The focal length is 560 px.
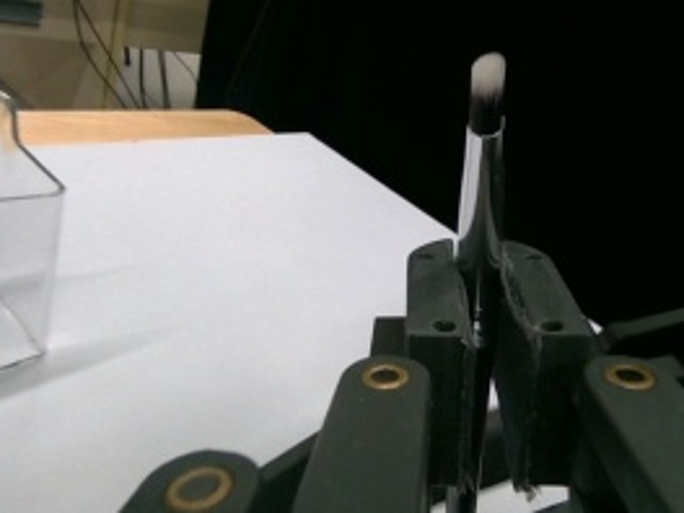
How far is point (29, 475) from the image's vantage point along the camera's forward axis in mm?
223

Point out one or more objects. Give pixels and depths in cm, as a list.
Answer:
- makeup brush [485, 141]: 8.3 cm

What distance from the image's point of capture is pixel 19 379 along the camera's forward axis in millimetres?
257

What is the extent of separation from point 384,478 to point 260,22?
149.2 cm

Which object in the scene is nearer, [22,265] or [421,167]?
[22,265]

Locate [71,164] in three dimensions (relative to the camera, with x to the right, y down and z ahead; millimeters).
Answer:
(-184, -64, 415)

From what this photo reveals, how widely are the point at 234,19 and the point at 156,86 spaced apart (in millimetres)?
547

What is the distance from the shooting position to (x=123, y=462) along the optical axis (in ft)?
0.78

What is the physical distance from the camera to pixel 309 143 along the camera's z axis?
600 mm

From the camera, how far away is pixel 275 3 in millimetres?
1390

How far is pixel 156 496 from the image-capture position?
57 millimetres

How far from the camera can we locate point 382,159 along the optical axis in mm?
1383

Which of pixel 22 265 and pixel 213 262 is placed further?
pixel 213 262

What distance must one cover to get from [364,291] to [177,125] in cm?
29.9

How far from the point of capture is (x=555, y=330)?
7.9cm

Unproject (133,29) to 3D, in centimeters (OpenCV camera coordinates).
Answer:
(-54.7, -60.5, 158.0)

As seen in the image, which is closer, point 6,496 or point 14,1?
point 6,496

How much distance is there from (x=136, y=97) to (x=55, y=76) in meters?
0.21
